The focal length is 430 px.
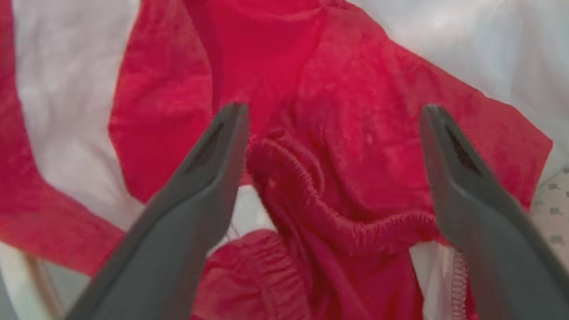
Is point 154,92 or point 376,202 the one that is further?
point 376,202

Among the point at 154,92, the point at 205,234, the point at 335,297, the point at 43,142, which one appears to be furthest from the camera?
the point at 335,297

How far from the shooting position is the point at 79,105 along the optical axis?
15.4 cm

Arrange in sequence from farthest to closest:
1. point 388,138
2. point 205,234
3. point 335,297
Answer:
point 388,138 → point 335,297 → point 205,234

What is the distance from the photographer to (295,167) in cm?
20.3

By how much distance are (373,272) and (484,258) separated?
0.395 feet

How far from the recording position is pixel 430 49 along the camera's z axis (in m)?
0.245

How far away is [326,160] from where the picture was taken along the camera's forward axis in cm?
21.6

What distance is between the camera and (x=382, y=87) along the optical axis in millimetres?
225

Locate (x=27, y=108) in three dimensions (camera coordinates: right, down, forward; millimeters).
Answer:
(-80, -16, 137)

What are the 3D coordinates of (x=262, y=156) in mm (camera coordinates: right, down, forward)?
(-10, -2, 207)

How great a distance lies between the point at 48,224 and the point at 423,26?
214 millimetres

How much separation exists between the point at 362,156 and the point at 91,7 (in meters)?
0.137

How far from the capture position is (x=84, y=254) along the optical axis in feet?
0.430

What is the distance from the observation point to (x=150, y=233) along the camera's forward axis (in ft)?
0.239

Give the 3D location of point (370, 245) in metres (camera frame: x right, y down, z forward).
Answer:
(0.037, 0.036, 0.186)

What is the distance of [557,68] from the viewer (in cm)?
22.4

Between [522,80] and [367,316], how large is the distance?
0.516ft

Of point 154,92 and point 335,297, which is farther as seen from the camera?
point 335,297

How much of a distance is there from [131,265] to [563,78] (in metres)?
0.245

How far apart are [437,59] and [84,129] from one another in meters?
0.190

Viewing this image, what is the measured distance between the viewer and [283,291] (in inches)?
6.40

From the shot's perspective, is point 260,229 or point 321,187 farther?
point 321,187
